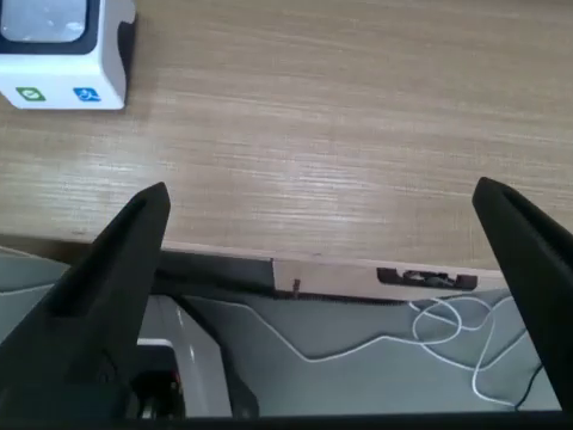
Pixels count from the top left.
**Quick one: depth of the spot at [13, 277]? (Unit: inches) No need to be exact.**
That's 40in.

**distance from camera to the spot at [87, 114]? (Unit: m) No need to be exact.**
Close to 0.35m.

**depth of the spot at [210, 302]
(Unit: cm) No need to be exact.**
Depth: 103cm.

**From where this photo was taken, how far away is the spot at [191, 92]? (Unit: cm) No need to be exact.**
About 36cm from the camera.

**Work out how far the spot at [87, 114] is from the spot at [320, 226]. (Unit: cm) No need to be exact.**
I'd say 23cm.

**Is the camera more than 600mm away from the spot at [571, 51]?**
No.

